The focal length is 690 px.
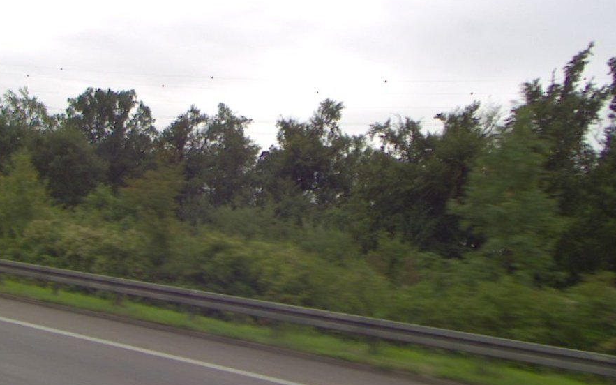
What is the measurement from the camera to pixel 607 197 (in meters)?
46.5

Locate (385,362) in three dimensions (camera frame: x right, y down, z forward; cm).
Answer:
(130, 281, 1192)

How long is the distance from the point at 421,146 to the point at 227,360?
52419 mm

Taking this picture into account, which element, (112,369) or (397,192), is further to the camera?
(397,192)

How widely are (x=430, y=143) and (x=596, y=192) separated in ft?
50.4

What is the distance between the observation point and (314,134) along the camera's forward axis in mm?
73692

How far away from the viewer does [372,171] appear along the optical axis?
205ft

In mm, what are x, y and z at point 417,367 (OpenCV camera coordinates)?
(1802, 2827, 11718)

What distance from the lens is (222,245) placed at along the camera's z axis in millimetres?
18697

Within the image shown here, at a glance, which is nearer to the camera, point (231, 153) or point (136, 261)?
point (136, 261)

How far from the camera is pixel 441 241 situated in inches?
2408

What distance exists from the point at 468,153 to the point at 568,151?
273 inches

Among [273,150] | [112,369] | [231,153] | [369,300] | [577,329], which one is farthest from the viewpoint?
[273,150]

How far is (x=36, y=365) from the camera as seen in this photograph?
7.66m

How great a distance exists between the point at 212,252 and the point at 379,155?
48.8 meters

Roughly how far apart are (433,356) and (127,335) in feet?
18.5

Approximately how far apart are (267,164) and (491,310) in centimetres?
6388

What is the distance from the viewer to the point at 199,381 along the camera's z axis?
322 inches

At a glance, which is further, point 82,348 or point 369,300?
point 369,300

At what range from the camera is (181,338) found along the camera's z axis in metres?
12.5

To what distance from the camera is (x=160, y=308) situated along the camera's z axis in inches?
639

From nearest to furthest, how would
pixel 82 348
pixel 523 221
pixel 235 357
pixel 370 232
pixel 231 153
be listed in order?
pixel 82 348 → pixel 235 357 → pixel 523 221 → pixel 370 232 → pixel 231 153

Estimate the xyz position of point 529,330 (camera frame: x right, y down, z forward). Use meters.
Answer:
(4.71, 2.90, 15.53)
